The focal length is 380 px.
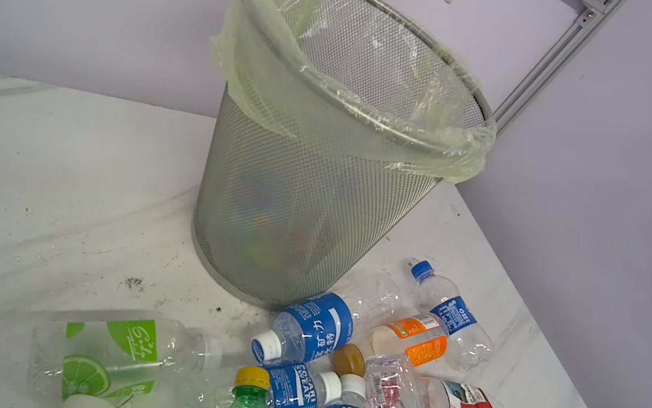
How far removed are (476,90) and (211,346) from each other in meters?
0.366

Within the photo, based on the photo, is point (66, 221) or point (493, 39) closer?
point (66, 221)

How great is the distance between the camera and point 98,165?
48.5 cm

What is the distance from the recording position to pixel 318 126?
29.0cm

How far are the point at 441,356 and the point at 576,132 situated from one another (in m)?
0.532

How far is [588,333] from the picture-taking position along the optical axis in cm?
73.3

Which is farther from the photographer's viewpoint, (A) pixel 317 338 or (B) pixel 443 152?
(A) pixel 317 338

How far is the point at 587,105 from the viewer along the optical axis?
787 millimetres

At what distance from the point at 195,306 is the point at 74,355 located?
0.152 metres

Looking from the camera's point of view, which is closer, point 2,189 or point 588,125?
point 2,189

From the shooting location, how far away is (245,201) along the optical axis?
37.8cm

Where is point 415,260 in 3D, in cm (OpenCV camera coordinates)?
(15.1, 9.4, 68.0)

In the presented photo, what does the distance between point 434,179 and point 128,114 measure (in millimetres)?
462

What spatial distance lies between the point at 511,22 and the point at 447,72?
388 mm

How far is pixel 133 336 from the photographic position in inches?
12.49

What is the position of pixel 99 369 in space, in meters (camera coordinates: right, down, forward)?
(-0.186, 0.127, 0.291)

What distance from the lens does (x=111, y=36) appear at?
542mm

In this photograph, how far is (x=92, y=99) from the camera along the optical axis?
55.5 centimetres

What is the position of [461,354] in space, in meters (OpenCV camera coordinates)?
(0.184, 0.196, 0.537)

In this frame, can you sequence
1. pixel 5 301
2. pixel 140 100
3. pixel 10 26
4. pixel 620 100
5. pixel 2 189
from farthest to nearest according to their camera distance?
pixel 620 100 > pixel 140 100 > pixel 10 26 > pixel 2 189 > pixel 5 301

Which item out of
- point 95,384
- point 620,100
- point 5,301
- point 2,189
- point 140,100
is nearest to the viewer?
point 95,384

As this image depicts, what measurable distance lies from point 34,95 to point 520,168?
896 mm

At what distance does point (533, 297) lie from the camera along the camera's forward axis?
0.824 metres
